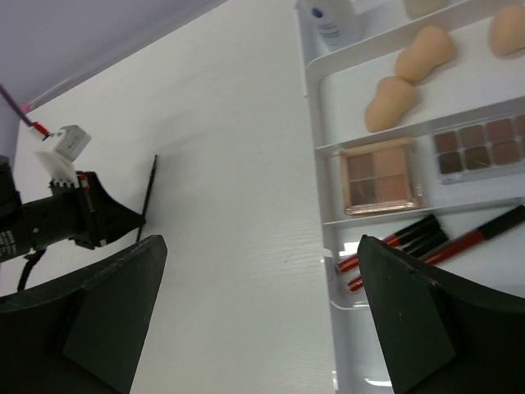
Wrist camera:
Query: How far do the arm's fingertips sit from the eyeshadow palette @ [487, 149]? Answer in a sentence.
Result: Right now, the eyeshadow palette @ [487, 149] is 24.6 centimetres from the gripper tips.
Query: How far must the end effector move forward until its tips are level with the white tray @ [480, 86]? Answer in a sentence.
Result: Along where the gripper points, the separation between its tips and the white tray @ [480, 86] is 19.1 centimetres.
Query: Lateral shift needed to align the end effector with the white tray @ [480, 86]? Answer in a sentence.
Result: The side offset from the fingertips to the white tray @ [480, 86] works out to 20.4 centimetres right.
